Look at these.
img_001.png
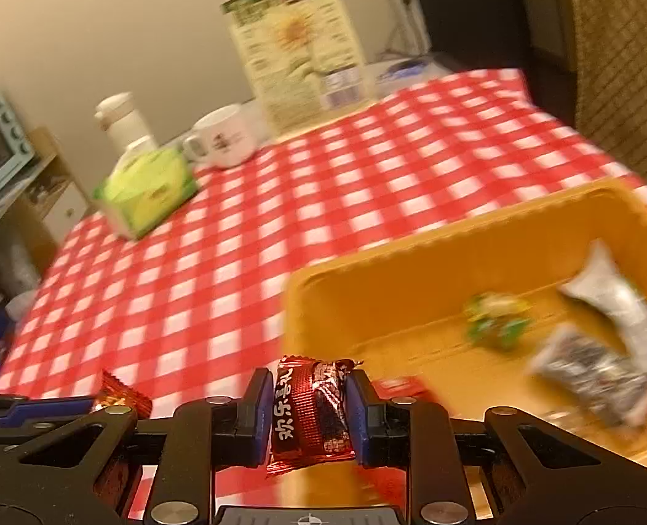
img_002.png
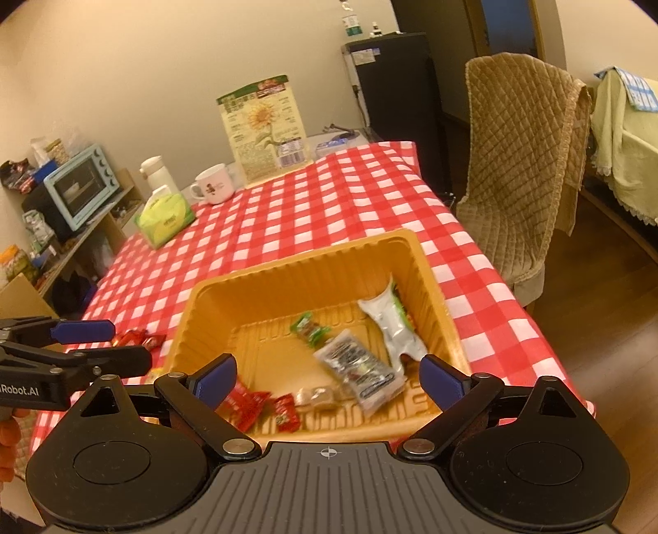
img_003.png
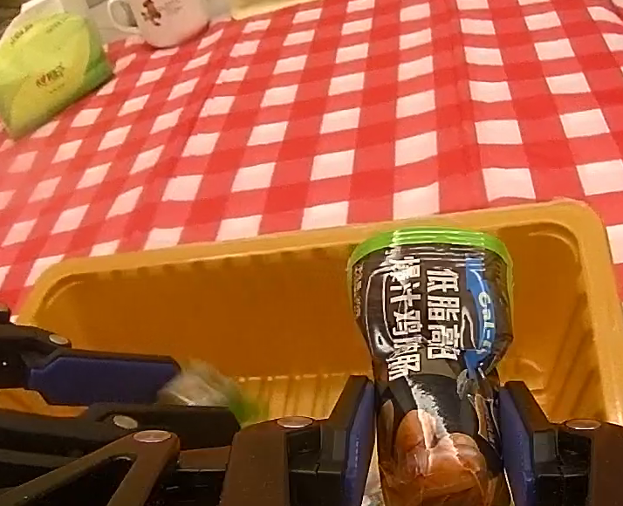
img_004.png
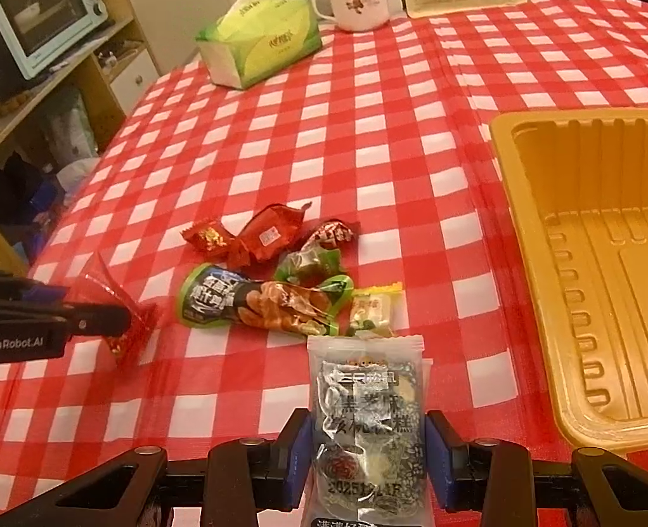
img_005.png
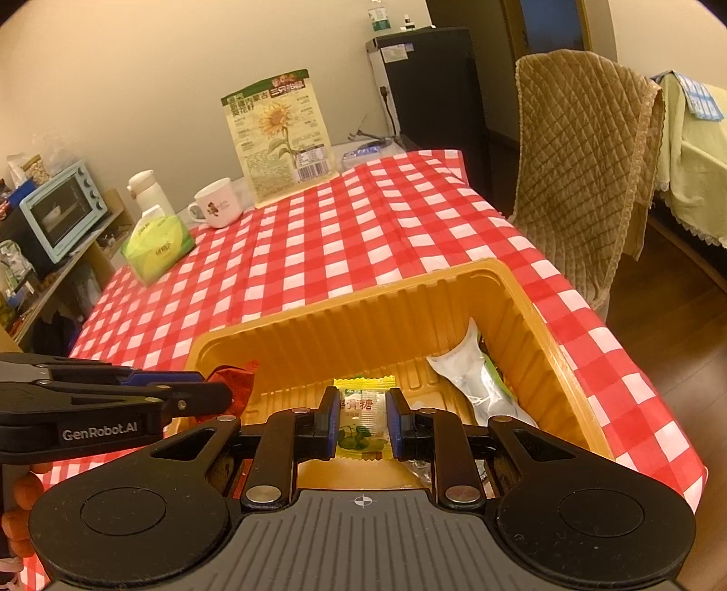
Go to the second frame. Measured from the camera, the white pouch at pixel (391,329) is 28.9 cm away.
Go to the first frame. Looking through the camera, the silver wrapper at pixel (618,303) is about 26.9 cm away.
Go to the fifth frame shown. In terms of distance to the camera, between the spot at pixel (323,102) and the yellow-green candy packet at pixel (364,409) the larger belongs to the spot at pixel (323,102).
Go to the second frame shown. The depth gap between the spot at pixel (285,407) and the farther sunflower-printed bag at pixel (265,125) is 43.6 cm.
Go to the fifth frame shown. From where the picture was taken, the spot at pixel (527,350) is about 20.4 cm away.
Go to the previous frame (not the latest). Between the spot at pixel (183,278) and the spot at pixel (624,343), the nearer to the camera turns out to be the spot at pixel (624,343).
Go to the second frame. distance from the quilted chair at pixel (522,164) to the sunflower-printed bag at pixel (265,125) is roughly 69.6 cm
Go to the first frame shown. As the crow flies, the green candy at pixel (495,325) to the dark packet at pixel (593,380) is 8.4 cm.
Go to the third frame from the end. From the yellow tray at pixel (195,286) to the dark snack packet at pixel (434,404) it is 19.2 cm.
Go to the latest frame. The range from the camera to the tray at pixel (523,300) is 21.7 cm.
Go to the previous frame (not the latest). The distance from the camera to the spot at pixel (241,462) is 8.5 cm.
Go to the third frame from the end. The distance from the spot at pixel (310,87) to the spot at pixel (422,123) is 12.7 cm.
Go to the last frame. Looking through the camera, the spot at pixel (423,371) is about 27.8 cm away.
